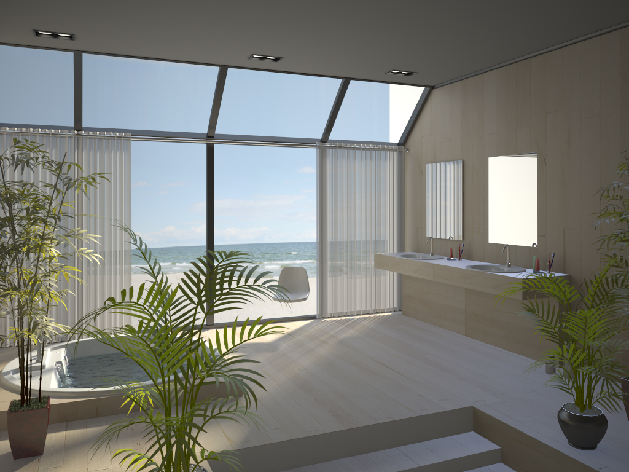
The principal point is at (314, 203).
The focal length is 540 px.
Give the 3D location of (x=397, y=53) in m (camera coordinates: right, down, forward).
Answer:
(0.76, -1.37, 4.99)

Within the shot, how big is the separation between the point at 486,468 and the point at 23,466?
2671mm

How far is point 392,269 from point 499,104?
84.2 inches

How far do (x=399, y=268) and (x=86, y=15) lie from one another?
156 inches

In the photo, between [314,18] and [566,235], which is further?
[566,235]

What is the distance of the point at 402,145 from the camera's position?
6.94 m

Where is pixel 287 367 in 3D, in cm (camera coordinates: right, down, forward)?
(-23, 138, 459)

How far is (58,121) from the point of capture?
571 inches

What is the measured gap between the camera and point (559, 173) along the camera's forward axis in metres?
4.71

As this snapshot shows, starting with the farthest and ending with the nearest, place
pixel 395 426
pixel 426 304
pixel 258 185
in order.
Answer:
pixel 258 185 → pixel 426 304 → pixel 395 426

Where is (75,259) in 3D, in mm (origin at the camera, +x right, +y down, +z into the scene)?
(-2356, 554, 5354)

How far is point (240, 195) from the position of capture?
1644 cm

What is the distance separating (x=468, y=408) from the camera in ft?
12.1

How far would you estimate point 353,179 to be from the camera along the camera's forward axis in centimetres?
660

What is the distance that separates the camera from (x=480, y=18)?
403 centimetres

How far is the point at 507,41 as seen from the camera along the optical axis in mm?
4615

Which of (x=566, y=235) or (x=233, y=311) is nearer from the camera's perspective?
(x=566, y=235)

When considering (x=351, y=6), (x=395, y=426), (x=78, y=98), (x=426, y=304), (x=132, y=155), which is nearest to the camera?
(x=395, y=426)

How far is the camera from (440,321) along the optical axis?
19.8 feet

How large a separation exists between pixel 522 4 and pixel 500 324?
9.60ft

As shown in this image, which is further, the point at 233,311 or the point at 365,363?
the point at 233,311

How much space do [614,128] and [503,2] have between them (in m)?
1.40

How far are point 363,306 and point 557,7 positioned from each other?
4026 millimetres
